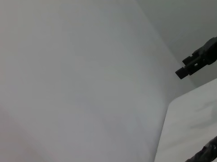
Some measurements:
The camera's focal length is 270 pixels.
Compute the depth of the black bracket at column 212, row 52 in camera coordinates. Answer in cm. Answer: Somewhere near 55.1 centimetres.
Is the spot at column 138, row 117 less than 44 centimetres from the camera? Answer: no
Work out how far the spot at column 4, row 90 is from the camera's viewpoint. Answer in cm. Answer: About 39.0 centimetres from the camera.
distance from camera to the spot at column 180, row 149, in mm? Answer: It's 605 millimetres away.
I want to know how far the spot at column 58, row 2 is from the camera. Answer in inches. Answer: The camera is 23.2 inches from the spot at column 58, row 2.
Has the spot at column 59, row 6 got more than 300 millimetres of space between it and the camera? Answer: yes
